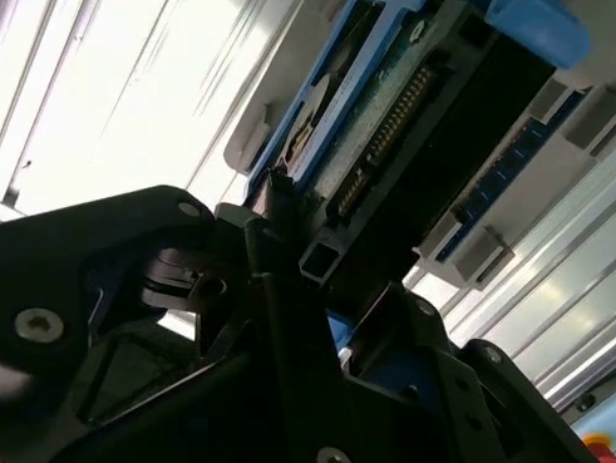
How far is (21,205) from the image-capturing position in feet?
1.116

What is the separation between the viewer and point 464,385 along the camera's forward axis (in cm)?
9.5

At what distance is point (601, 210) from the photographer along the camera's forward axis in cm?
36.2

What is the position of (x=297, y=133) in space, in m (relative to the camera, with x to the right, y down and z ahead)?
(-0.004, -0.038, 0.198)

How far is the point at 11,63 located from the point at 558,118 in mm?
328

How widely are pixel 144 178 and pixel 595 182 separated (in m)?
0.309

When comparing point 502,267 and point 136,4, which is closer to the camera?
point 136,4

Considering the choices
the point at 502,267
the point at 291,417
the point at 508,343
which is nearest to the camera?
the point at 291,417

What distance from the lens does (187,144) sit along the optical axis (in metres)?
0.326

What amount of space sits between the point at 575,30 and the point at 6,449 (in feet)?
0.383

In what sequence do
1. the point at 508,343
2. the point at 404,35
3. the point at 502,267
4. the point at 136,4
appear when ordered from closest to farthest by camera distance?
1. the point at 404,35
2. the point at 136,4
3. the point at 502,267
4. the point at 508,343

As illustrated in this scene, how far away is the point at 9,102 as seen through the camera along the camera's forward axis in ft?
1.013

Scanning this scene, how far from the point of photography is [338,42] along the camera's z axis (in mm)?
206

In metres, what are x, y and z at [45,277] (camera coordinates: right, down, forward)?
(-0.040, 0.007, 0.074)

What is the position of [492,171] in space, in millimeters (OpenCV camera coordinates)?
(119, -39, 329)

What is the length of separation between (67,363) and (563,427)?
0.097 m

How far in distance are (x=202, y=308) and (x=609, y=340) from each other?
1.384 feet

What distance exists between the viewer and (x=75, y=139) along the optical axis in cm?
32.1

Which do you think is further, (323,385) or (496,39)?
(496,39)

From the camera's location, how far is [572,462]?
3.74 inches

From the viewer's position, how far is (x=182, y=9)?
0.949 ft

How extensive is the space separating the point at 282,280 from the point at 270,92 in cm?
23.1
